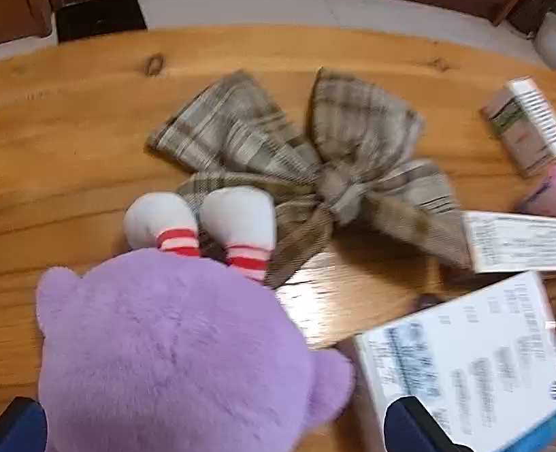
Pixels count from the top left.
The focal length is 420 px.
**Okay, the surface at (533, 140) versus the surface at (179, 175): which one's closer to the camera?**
surface at (179, 175)

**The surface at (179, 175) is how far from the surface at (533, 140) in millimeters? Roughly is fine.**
238

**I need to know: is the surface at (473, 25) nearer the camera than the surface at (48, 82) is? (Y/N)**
N

